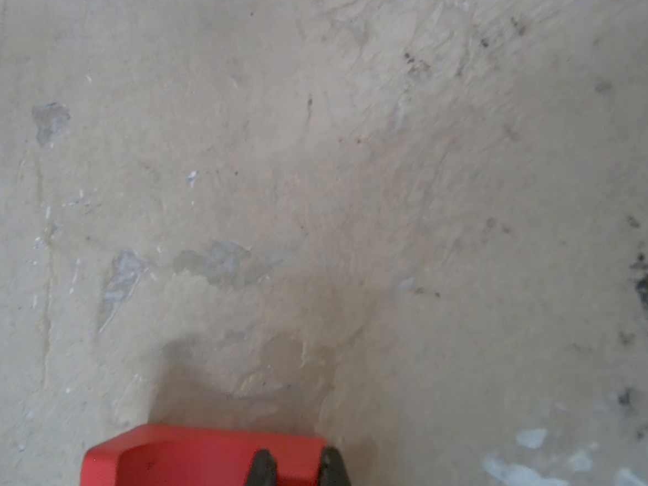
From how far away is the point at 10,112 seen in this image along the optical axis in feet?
0.477

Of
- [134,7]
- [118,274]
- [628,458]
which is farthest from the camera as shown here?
[134,7]

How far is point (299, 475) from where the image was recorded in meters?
0.081

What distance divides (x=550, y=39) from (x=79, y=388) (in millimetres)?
194

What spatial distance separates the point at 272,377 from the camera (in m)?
0.117

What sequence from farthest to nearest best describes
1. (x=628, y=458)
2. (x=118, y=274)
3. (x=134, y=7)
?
(x=134, y=7), (x=118, y=274), (x=628, y=458)

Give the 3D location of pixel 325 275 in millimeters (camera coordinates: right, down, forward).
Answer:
(0, 11, 123)

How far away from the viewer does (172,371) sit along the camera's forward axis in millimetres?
120

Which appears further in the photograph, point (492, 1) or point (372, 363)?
point (492, 1)

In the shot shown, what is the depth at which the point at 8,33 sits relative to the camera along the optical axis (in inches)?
6.04

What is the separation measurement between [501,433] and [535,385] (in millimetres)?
16

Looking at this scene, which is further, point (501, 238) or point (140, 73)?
point (140, 73)

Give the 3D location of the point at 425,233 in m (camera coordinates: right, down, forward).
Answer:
(0.032, -0.002, 0.124)

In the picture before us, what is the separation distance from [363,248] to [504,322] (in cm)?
4.7

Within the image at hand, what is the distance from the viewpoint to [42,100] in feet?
0.477

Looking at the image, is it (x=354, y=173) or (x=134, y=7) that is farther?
(x=134, y=7)

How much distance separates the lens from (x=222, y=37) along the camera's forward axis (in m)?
0.145

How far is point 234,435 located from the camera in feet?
0.354

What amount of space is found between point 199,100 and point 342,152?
5.8cm

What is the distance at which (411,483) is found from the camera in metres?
0.109

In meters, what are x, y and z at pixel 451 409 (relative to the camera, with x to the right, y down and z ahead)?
(0.037, 0.047, 0.113)

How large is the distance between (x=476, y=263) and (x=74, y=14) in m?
0.183
